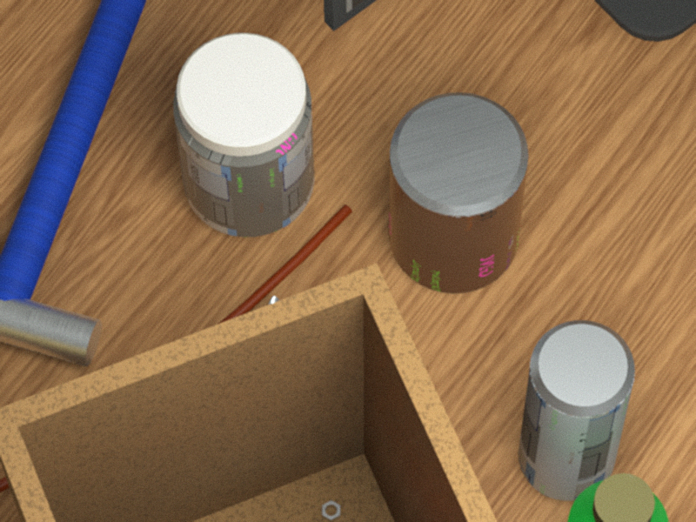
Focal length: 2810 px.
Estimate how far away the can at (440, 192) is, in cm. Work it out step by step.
True span ~ 7.3 cm
Opposite edges: (388, 191), (523, 195)
Span in pixels = sqrt((523 - 388)**2 + (195 - 191)**2) = 135 px
Distance from the camera = focal length * true span / span in pixels = 2810 * 7.3 / 135 = 151.9 cm
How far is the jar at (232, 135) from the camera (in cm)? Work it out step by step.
True span ~ 7.3 cm
Opposite edges: (178, 139), (311, 130)
Span in pixels = sqrt((311 - 178)**2 + (139 - 130)**2) = 133 px
Distance from the camera = focal length * true span / span in pixels = 2810 * 7.3 / 133 = 154.2 cm
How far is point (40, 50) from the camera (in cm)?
164.9
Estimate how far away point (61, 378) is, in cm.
156.3
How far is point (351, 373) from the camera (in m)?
1.43
